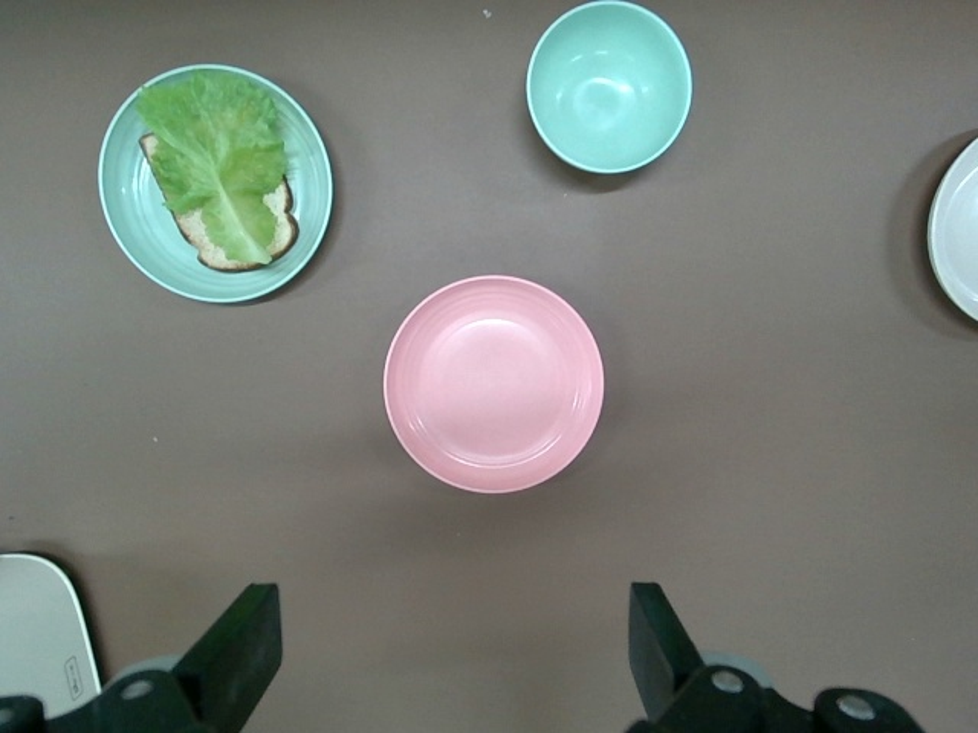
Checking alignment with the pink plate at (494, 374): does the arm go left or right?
Right

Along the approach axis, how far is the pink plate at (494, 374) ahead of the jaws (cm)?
39.5 cm

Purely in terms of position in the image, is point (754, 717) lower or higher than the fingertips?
Lower

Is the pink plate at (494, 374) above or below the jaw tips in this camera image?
Above

